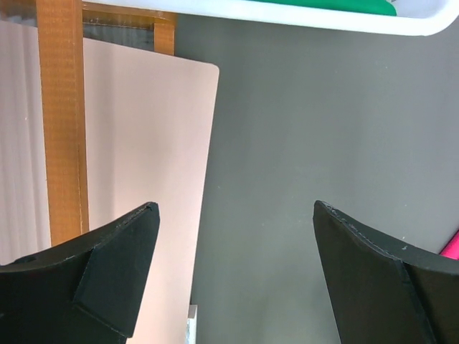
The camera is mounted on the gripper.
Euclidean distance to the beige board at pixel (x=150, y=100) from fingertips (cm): 17
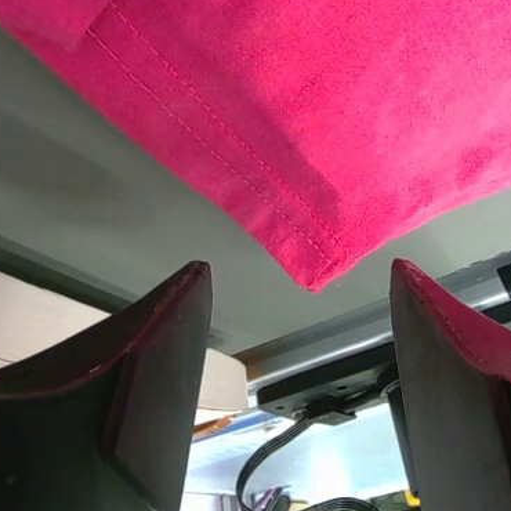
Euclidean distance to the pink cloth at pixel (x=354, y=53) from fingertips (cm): 6
